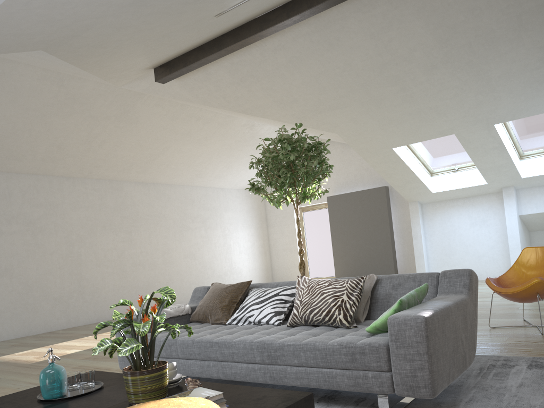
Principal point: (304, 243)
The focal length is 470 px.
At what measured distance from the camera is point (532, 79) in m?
5.98

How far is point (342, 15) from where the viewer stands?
5347 mm

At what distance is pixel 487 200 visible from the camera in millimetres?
9102

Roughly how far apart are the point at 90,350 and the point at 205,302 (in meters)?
2.67

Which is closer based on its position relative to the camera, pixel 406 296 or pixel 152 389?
pixel 152 389

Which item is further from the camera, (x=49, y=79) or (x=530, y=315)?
(x=49, y=79)

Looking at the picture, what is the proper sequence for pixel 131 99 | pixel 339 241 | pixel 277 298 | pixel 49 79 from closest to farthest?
pixel 277 298
pixel 49 79
pixel 131 99
pixel 339 241

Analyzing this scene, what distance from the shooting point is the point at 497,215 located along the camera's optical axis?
901 centimetres

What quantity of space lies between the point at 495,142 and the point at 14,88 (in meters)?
7.00

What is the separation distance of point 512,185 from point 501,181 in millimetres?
254

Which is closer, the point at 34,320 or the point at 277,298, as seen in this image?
the point at 277,298

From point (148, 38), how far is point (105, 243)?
553 cm

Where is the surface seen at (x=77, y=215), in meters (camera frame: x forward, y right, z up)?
(8.84, -4.25, 0.51)

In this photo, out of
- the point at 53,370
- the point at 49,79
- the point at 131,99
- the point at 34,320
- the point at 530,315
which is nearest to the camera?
the point at 53,370

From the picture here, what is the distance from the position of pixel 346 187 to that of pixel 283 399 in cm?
1024

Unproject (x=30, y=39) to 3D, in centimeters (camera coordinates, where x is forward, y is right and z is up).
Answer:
(348, -203, 150)

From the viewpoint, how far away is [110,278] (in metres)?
9.26

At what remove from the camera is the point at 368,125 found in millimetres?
7358

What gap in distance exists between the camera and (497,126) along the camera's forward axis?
23.5ft

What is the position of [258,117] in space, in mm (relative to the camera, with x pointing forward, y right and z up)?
(7615, -737, 2026)

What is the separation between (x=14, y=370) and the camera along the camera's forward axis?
493 centimetres

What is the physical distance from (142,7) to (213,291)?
7.50 feet

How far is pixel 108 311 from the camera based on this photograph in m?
9.16
